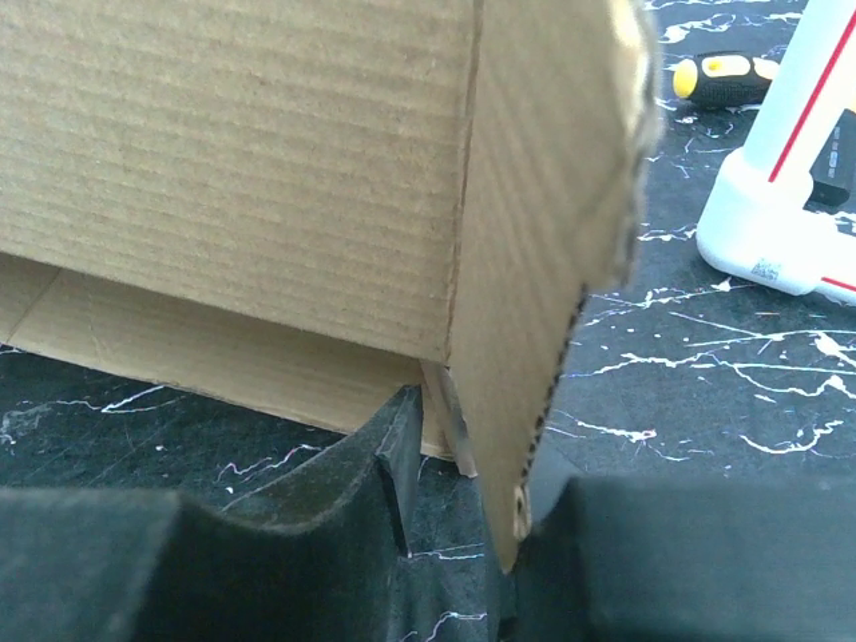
side-to-side offset of the paper box located at (203, 149) from fingertips
Answer:
4.2 centimeters left
The paper box located at (203, 149) — depth?
Answer:
10.5 centimeters
